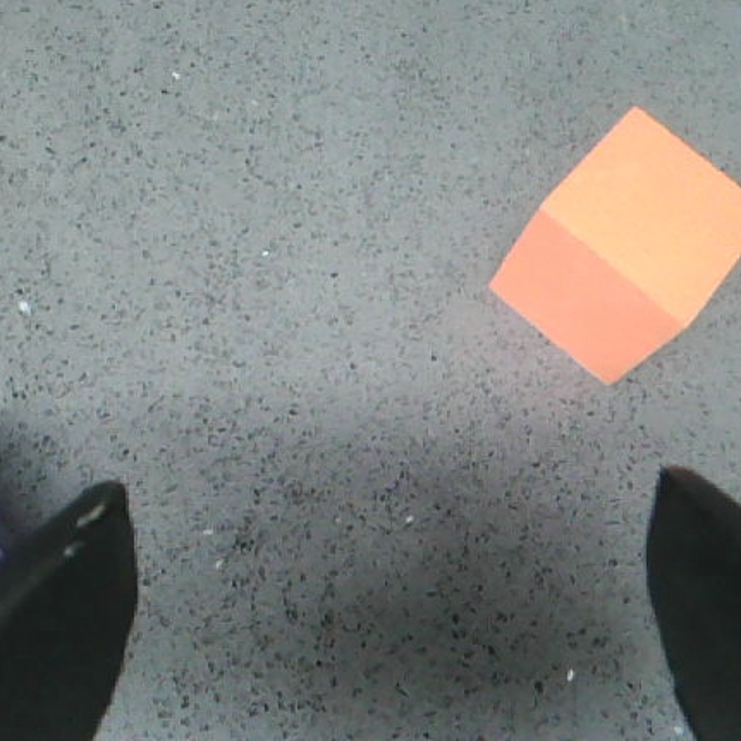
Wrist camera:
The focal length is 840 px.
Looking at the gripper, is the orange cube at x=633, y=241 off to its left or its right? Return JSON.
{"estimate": "right"}
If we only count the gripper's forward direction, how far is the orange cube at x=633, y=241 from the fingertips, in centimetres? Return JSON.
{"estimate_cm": 16.7}
